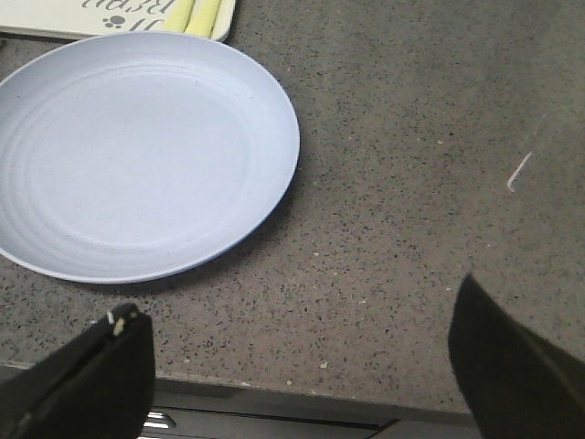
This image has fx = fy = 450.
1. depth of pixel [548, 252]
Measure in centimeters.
31.8 cm
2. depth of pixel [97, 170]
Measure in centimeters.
33.0 cm
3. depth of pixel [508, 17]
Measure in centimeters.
47.8 cm
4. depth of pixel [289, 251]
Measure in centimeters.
30.5 cm
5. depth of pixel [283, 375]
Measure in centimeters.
25.9 cm
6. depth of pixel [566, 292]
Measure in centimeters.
30.2 cm
